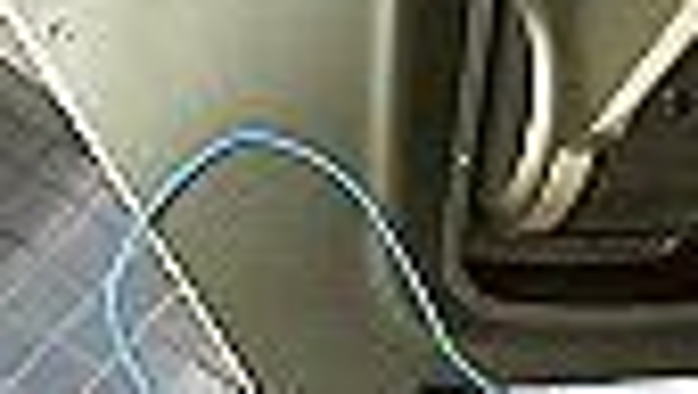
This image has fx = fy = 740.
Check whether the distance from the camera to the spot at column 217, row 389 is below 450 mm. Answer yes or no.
no
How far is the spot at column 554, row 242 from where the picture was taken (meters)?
0.426 m
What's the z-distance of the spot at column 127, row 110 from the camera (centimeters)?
34.6 cm
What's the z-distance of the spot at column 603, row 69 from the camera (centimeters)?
27.8 cm
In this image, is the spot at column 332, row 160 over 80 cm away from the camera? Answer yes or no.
no
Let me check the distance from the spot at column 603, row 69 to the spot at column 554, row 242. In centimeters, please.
16.9 cm
